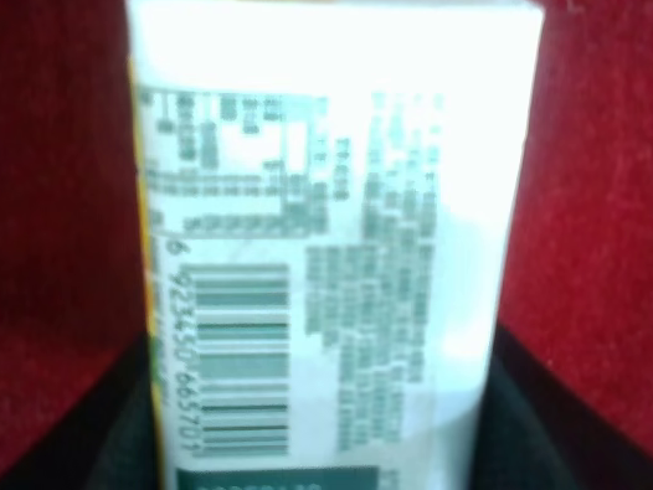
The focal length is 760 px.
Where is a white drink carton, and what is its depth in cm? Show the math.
Pixel: (332, 204)
Endpoints: (140, 217), (512, 217)
Apparent size = 512 - 140 = 372 px
Real size: about 4.2 cm
Depth = focal length * real size / apparent size = 760 * 4.2 / 372 = 8.6 cm
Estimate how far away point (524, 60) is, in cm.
8.0
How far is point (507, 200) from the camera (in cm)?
8.7
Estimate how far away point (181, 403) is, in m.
0.09
